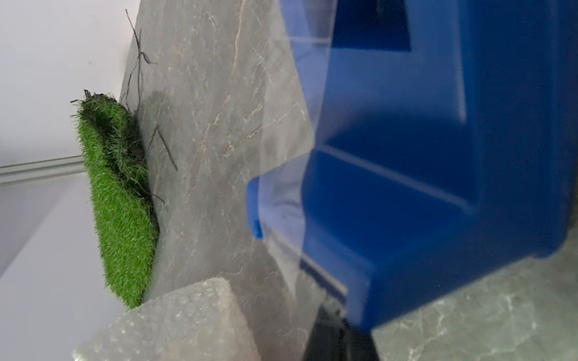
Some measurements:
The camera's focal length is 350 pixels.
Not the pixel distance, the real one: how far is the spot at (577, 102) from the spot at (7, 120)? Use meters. 0.800 meters
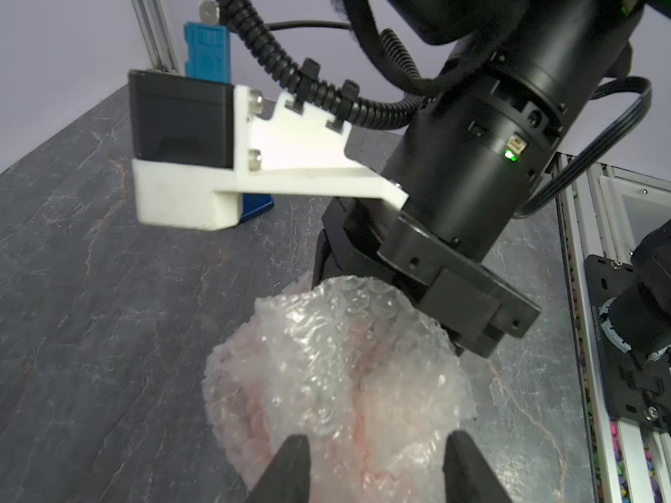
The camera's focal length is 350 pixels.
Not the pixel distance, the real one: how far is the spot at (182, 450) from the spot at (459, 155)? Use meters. 0.303 meters
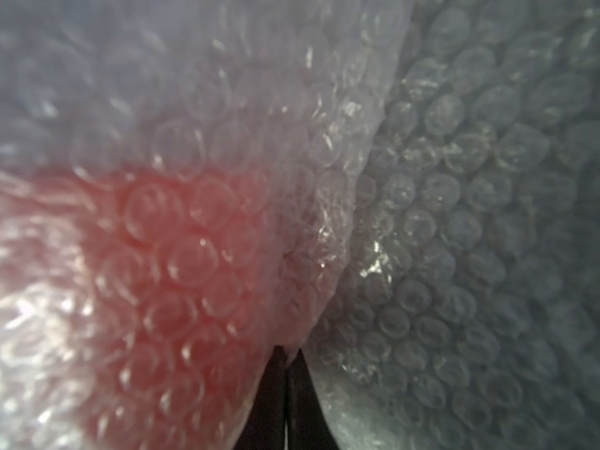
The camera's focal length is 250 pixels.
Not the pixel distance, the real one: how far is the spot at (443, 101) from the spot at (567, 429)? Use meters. 0.084 meters
